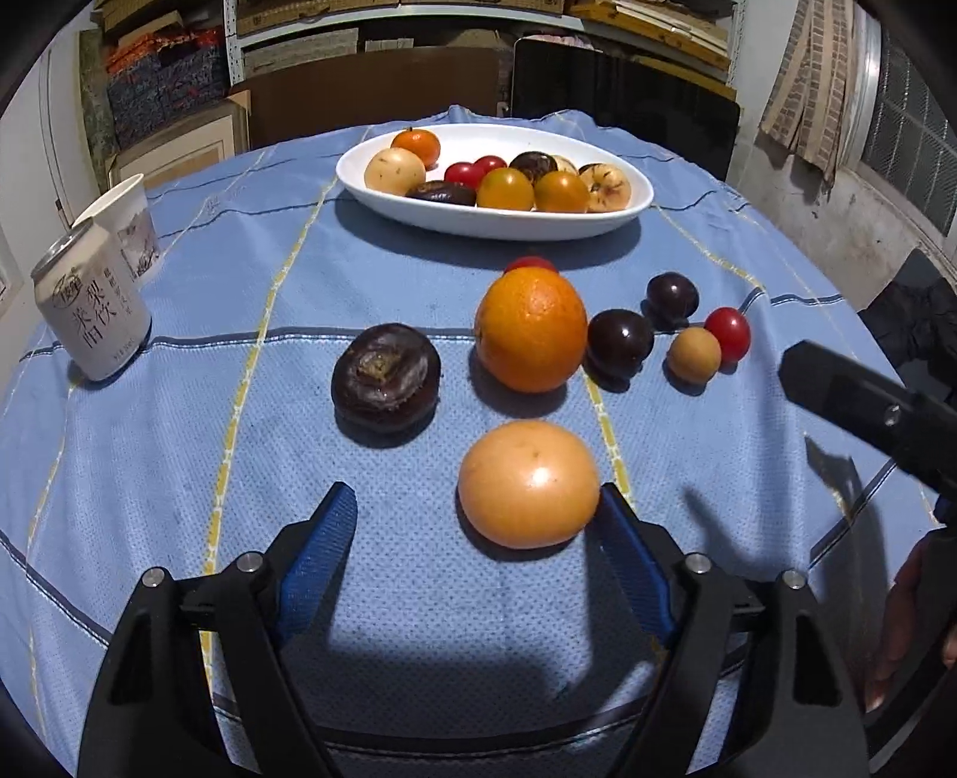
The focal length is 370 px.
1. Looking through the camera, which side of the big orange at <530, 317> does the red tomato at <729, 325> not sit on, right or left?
left
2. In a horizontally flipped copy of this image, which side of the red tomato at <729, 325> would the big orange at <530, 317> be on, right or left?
right
